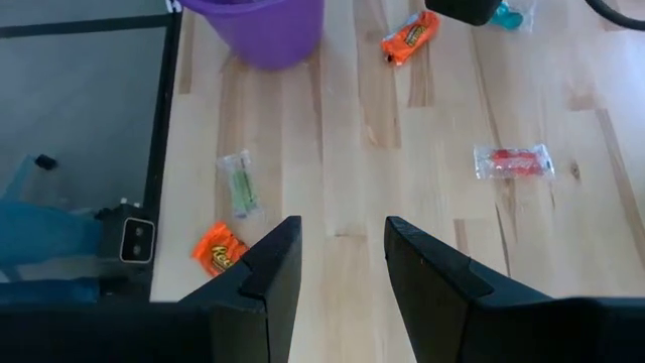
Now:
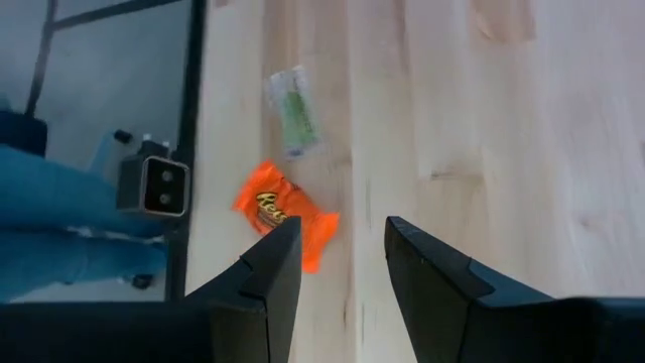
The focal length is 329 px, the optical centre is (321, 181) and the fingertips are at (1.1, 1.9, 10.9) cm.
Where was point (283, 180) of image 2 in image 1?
[232, 237]
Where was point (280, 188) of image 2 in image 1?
[230, 242]
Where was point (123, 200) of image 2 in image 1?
[105, 252]
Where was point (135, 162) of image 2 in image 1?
[115, 221]
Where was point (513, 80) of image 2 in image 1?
[387, 173]
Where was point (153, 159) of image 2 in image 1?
[131, 220]
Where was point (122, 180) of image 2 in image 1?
[105, 237]
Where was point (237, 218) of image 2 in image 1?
[193, 264]
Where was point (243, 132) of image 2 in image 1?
[200, 197]
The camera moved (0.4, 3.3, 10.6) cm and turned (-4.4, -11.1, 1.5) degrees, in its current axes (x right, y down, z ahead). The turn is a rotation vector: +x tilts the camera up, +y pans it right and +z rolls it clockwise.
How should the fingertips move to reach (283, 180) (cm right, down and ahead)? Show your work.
Same point in image 1: (232, 237)
Lens distortion: small
With the camera's turn undone = (232, 237) rotated by (4.4, 11.1, -1.5) degrees = (299, 211)
Shift in y = 211 - 180 = 31 px
Pixels from centre = 211 - 181 = 30 px
Depth = (focal length × move down - pixels from centre × move ahead) / shift = (329 × 3.3 - 30 × 10.6) / 31 = (1085.7 - 318) / 31 = 767.7 / 31 = 24.8 cm
Right of the camera = (x - centre x) × depth / focal length = (283 - 321) × 24.8 / 329 = -2.9 cm
Down from the camera = (y - centre y) × depth / focal length = (180 - 181) × 24.8 / 329 = -0.1 cm
From the fingertips = (right, down, depth) - fingertips = (-2.9, -0.1, 24.8) - (1.1, 1.9, 10.9) = (-4.0, -2.0, 13.9) cm
Would closing now pinch that exact spot? no
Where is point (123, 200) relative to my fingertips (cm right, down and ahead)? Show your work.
Same point in image 1: (105, 252)
Lens distortion: small
With the camera's turn undone = (105, 252) rotated by (4.4, 11.1, -1.5) degrees = (190, 225)
Shift in x = 190 - 123 = 67 px
Pixels from centre = 190 - 321 = -131 px
Depth = (focal length × move right - pixels from centre × move ahead) / shift = (329 × 0.4 - (-131) × 10.6) / 67 = (131.6 - (-1388.6)) / 67 = 1520.2 / 67 = 22.7 cm
Right of the camera = (x - centre x) × depth / focal length = (123 - 321) × 22.7 / 329 = -13.7 cm
Down from the camera = (y - centre y) × depth / focal length = (200 - 181) × 22.7 / 329 = 1.3 cm
From the fingertips = (right, down, depth) - fingertips = (-13.7, 1.3, 22.7) - (1.1, 1.9, 10.9) = (-14.8, -0.6, 11.8) cm
Would closing now pinch that exact spot? no
